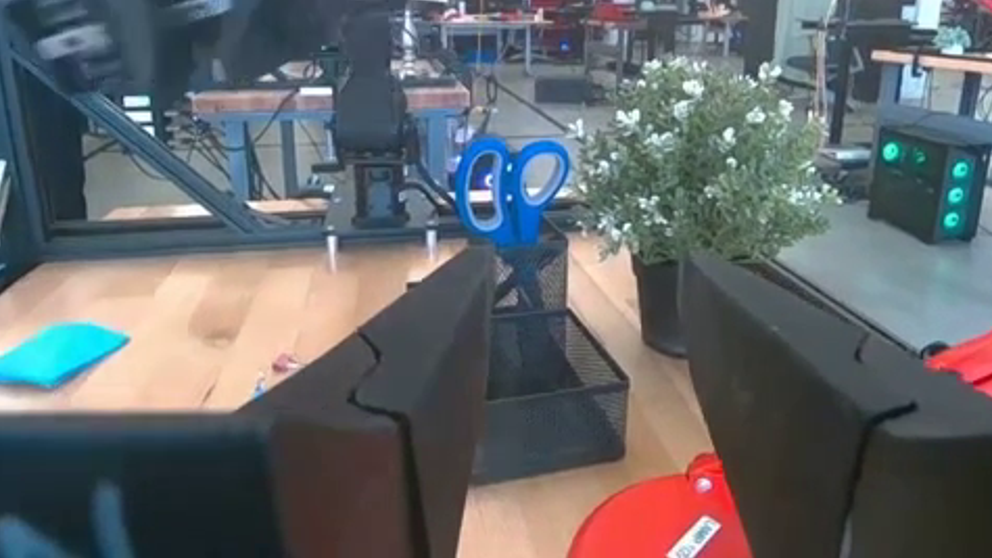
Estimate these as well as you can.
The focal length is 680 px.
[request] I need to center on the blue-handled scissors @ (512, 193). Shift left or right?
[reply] left
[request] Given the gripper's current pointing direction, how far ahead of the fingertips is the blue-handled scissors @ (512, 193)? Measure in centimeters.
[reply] 31.9 cm
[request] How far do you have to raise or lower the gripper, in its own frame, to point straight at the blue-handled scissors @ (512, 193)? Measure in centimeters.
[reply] down: 10.9 cm
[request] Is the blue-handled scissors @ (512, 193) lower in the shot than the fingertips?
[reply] no
